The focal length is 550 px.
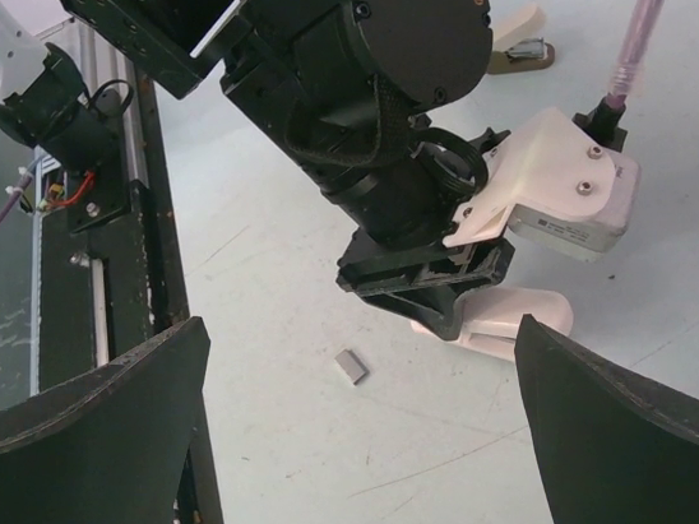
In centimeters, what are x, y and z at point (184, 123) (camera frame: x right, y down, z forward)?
(-18.2, -15.4, 61.6)

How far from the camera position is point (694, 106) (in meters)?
0.43

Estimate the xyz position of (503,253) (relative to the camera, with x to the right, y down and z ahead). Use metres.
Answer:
(0.070, -0.004, 0.250)

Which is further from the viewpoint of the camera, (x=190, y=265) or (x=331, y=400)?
(x=190, y=265)

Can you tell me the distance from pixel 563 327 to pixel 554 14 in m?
0.35

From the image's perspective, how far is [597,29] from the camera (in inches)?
19.71

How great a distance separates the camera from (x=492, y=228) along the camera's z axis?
0.748ft

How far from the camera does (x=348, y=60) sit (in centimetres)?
18.0

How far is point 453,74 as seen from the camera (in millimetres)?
181

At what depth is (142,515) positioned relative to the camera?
0.11 m

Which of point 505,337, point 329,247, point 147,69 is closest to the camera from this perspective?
point 147,69

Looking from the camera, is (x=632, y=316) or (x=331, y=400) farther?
(x=331, y=400)

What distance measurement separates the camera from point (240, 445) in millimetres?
416

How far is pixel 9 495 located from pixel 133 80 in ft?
2.33

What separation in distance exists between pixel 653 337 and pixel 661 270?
5.1cm

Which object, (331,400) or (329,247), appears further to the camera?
(329,247)

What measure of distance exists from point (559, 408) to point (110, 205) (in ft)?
1.80

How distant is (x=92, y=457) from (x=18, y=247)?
23.68 inches

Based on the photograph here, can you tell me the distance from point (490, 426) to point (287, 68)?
0.27 metres

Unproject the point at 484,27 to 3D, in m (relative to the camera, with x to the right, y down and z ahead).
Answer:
(0.046, -0.080, 0.186)

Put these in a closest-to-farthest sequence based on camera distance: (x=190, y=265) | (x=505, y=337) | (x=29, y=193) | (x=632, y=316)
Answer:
(x=505, y=337)
(x=632, y=316)
(x=190, y=265)
(x=29, y=193)

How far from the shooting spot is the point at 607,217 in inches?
7.89

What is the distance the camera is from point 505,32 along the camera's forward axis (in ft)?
1.56
